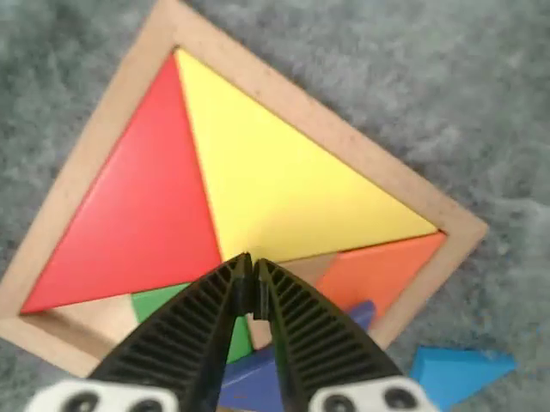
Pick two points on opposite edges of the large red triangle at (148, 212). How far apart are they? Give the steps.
Real size: about 4.4 cm
Opposite edges: (94, 182), (218, 252)
Apparent size = sqrt((218 - 94)^2 + (252 - 182)^2) = 142 px
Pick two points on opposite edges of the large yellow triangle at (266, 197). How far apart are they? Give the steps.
Real size: about 4.8 cm
Opposite edges: (223, 258), (308, 138)
Apparent size = sqrt((308 - 223)^2 + (258 - 138)^2) = 147 px
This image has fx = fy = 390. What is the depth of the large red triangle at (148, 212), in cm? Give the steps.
Distance from the camera = focal length * real size / apparent size = 390 * 4.4 / 142 = 12.1 cm
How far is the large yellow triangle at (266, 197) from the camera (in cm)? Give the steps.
Distance from the camera = focal length * real size / apparent size = 390 * 4.8 / 147 = 12.7 cm
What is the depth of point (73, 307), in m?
0.139
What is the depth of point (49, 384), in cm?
14.8
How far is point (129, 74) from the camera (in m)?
0.113
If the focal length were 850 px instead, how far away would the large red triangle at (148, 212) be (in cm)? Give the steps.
Distance from the camera = focal length * real size / apparent size = 850 * 4.4 / 142 = 26.3 cm
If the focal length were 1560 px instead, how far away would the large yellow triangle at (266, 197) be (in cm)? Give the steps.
Distance from the camera = focal length * real size / apparent size = 1560 * 4.8 / 147 = 50.9 cm
